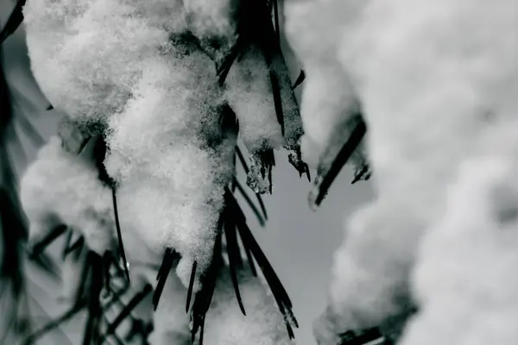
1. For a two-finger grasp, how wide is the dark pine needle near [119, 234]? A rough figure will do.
1 mm
